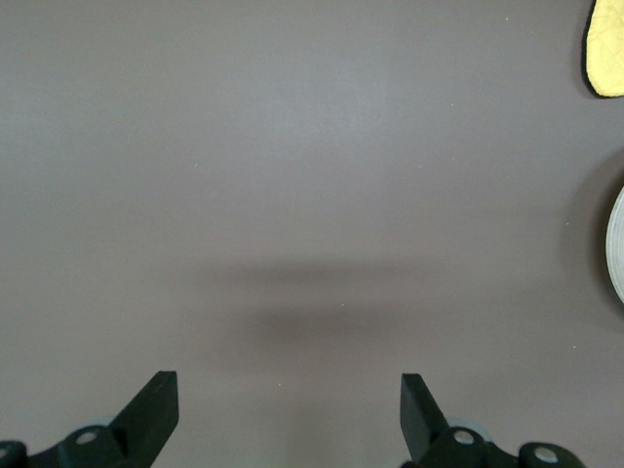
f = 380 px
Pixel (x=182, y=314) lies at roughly 57.9 centimetres from the camera.
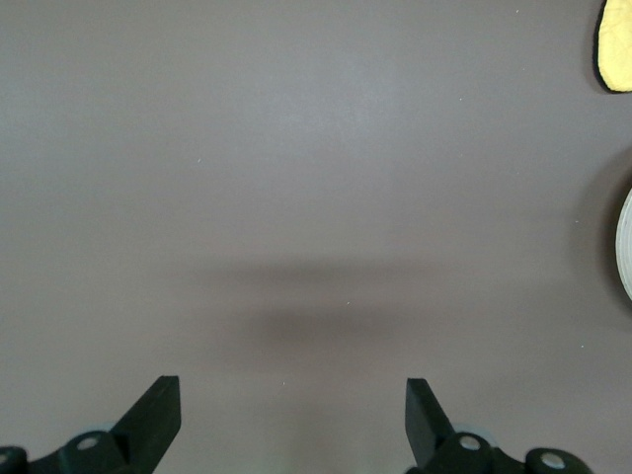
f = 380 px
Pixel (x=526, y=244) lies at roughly 55.0 centimetres from the camera.
